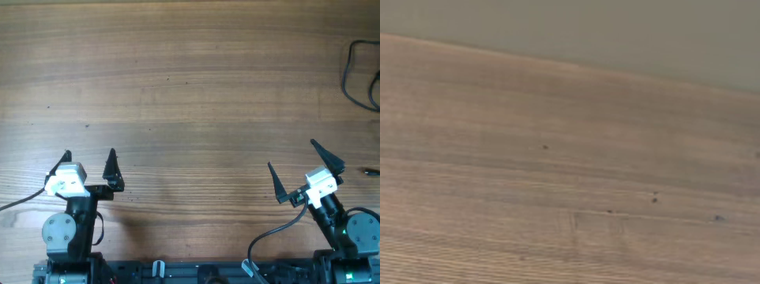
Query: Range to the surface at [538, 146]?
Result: 45.7cm.
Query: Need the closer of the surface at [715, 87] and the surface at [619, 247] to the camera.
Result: The surface at [619, 247].
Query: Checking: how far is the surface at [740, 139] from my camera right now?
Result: 55.4cm.
